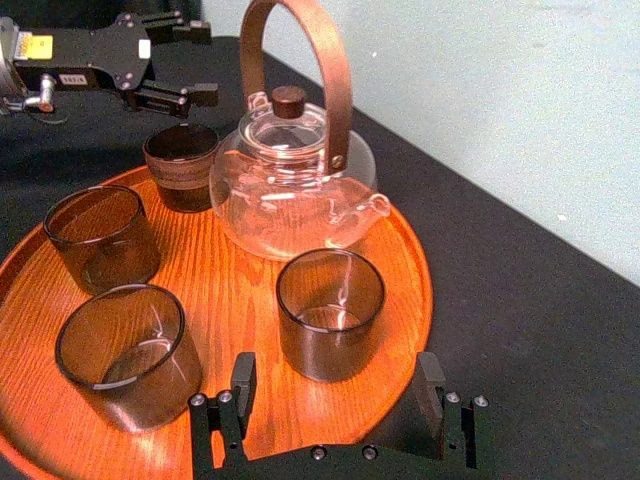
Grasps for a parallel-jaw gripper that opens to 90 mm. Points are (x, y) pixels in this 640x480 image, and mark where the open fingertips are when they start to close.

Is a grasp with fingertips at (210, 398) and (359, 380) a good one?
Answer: No

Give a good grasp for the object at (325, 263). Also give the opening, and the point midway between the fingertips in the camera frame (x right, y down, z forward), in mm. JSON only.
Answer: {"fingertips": [[262, 311], [395, 320]], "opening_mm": 86, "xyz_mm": [4, 45, 254]}

